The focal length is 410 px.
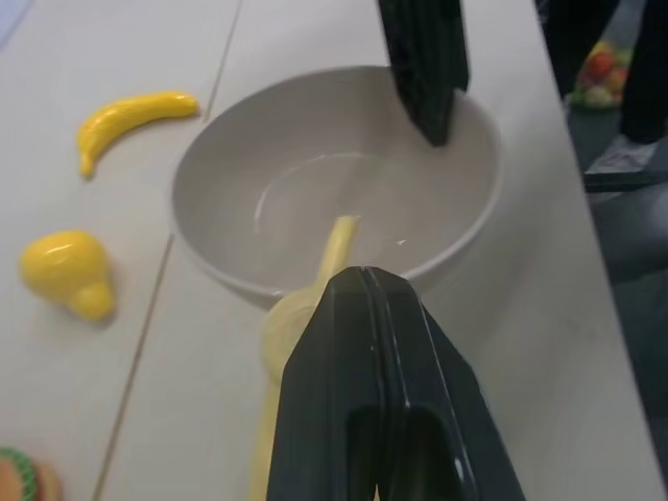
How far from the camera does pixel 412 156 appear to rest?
0.662 ft

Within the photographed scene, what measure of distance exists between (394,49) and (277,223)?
0.320 feet

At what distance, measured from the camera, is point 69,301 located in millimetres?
272

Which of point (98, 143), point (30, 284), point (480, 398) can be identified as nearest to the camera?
point (480, 398)

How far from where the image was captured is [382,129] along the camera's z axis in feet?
0.679

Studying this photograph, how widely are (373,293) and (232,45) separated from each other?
1.612 ft

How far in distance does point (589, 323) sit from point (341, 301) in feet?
0.793

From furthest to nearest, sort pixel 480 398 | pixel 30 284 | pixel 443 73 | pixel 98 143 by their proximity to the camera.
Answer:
pixel 98 143 → pixel 30 284 → pixel 443 73 → pixel 480 398

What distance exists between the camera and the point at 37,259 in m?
0.256

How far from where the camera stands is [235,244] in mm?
192

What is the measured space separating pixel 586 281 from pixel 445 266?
182 mm

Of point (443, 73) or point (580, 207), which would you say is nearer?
point (443, 73)

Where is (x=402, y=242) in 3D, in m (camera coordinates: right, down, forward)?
(0.032, -0.004, 0.192)

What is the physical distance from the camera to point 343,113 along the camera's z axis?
208mm

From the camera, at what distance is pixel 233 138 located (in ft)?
0.669

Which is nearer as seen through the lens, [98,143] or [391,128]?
[391,128]

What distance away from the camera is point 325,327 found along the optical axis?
6.7 cm

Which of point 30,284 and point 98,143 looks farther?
point 98,143

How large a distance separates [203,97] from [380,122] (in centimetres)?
29.2

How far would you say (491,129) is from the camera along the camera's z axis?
159 mm

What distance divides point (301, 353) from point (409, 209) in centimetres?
14.4

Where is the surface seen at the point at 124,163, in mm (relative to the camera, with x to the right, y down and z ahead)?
(-199, -85, 389)

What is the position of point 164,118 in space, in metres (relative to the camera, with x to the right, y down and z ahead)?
(-0.172, -0.136, 0.415)
